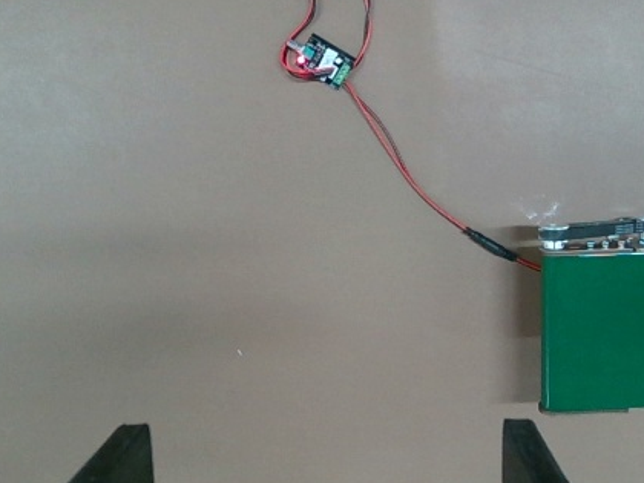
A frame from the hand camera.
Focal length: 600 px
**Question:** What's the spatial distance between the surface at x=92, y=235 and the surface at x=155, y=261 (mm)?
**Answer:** 68 millimeters

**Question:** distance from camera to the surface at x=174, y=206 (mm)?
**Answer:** 612 millimeters

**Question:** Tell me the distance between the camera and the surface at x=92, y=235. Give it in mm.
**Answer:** 623 millimeters

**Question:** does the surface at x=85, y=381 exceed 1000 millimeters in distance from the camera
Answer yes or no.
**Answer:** no

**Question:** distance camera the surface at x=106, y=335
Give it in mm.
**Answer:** 641 millimeters

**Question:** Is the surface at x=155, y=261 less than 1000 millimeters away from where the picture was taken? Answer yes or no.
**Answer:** yes

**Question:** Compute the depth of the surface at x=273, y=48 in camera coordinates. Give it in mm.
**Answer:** 578 millimeters

